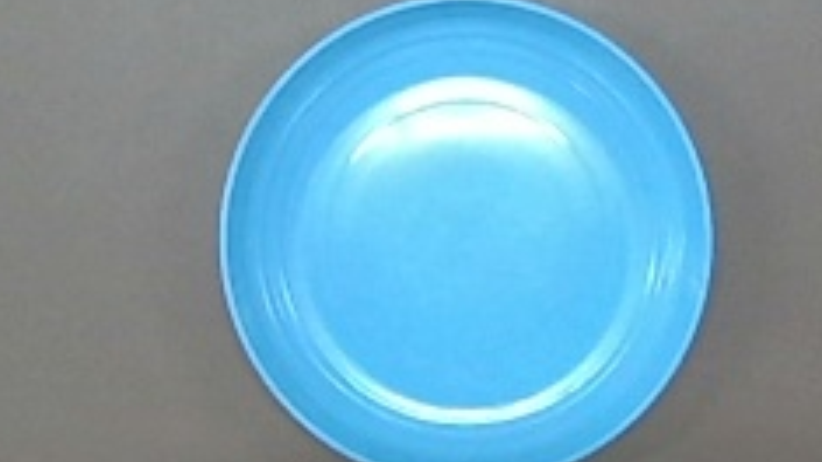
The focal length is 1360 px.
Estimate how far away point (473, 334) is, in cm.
56.6
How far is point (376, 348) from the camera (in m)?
0.565
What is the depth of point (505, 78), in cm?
55.2
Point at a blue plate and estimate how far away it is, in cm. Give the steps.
Location: (470, 229)
Endpoints: (222, 239), (711, 239)
Apparent size = 711 - 222 = 489 px
Physical size ≈ 19.6 cm
Depth = focal length · physical size / apparent size = 1360 · 19.6 / 489 = 54.5 cm
